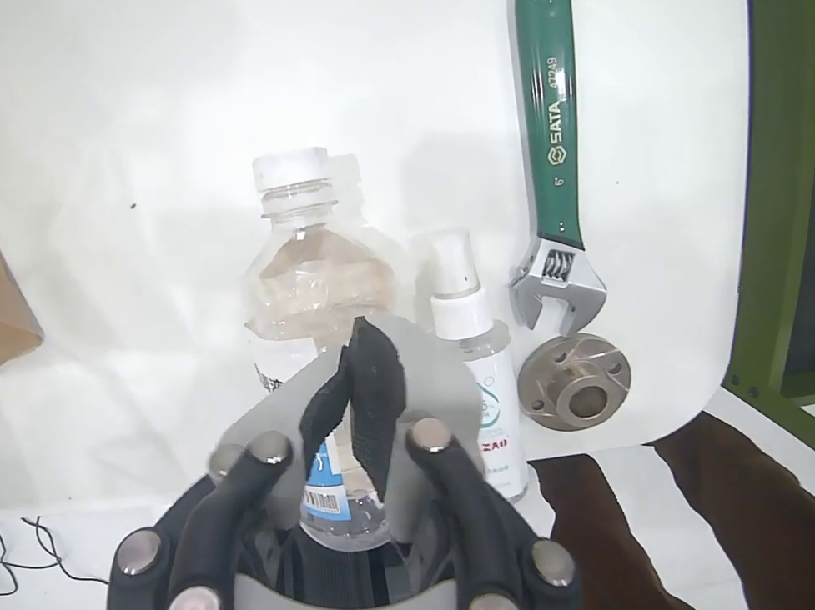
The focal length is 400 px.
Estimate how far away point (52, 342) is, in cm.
24.2
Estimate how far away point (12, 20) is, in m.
0.172
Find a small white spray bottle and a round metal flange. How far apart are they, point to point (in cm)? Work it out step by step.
Small white spray bottle: pixel (464, 321), depth ~ 17.8 cm
Round metal flange: pixel (575, 382), depth ~ 19.5 cm
Gap across the image ~ 6.8 cm
Depth gap = 19.5 - 17.8 = 1.7 cm
Total distance = sqrt(gap across the image**2 + depth gap**2) = sqrt(6.8**2 + 1.7**2) = 7.0 cm
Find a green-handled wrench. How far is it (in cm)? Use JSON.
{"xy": [556, 269], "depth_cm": 18.6}
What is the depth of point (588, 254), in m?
0.189
